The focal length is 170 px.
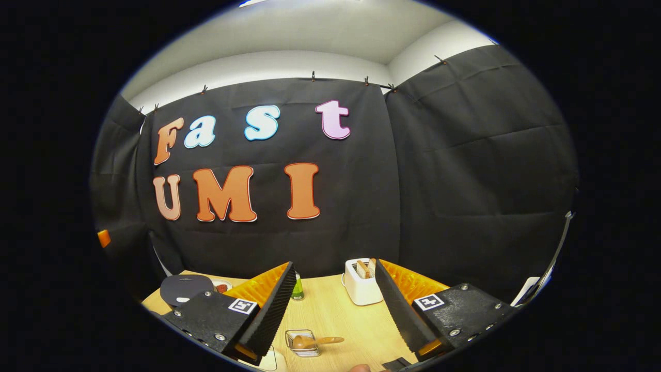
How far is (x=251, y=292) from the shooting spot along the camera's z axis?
8.4cm

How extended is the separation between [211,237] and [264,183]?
0.470 meters

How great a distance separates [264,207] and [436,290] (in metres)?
0.791

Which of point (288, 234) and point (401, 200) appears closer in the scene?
point (288, 234)

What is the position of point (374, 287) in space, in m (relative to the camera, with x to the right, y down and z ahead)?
(0.139, 0.371, 0.456)

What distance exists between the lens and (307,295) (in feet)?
1.922

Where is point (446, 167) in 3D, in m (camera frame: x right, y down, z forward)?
(0.521, -0.121, 0.624)

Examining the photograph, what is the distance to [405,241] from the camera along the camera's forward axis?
2.726 ft

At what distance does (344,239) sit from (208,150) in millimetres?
925

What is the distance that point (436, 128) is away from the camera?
2.129ft

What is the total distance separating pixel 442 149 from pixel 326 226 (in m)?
0.723

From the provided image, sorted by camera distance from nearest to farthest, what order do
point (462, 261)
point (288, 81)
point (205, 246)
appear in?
point (462, 261) → point (205, 246) → point (288, 81)

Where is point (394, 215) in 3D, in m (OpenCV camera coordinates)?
(0.357, 0.162, 0.899)

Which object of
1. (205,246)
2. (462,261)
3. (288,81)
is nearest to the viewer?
(462,261)

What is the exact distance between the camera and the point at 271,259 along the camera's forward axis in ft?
2.490

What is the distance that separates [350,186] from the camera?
0.850 m

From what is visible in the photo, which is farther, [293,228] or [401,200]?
[401,200]

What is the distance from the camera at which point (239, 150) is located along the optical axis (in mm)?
722

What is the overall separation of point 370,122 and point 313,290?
105.0 cm

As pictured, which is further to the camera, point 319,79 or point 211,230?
point 319,79

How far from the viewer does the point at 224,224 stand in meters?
0.704

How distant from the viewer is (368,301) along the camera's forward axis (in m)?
0.459

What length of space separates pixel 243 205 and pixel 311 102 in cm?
72.7
